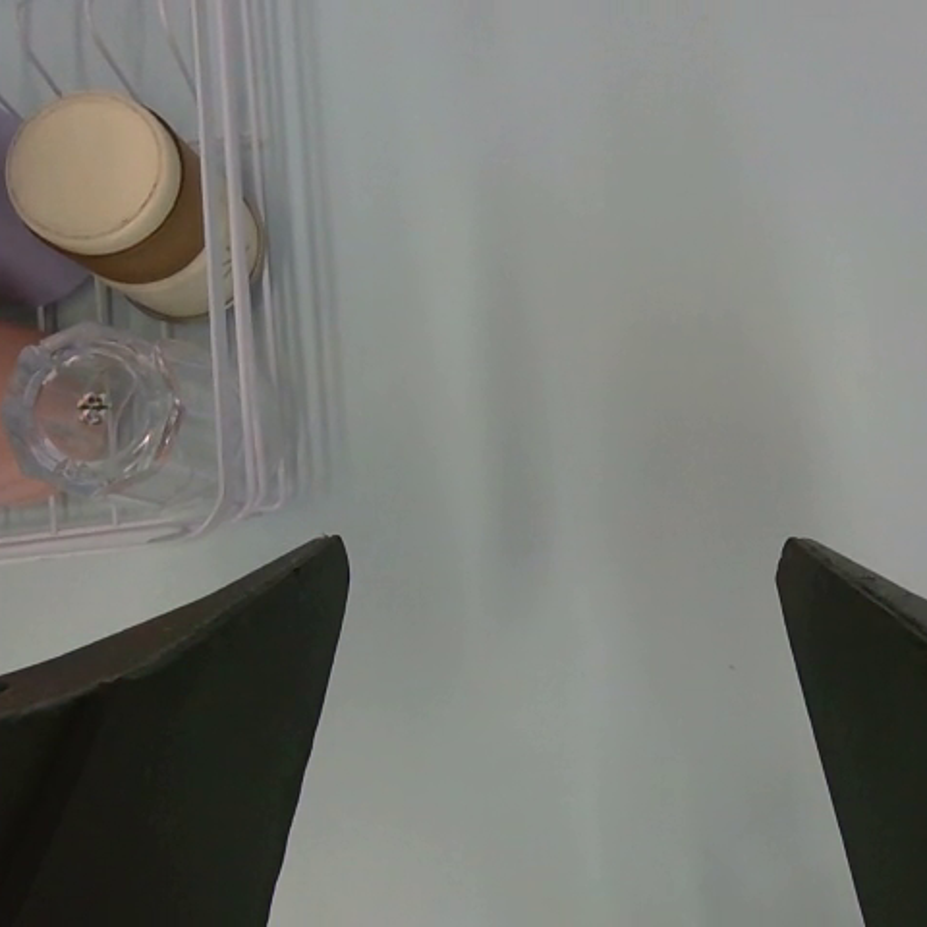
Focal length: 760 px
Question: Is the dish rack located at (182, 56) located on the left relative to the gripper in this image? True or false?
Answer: True

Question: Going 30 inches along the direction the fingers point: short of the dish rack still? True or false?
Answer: False

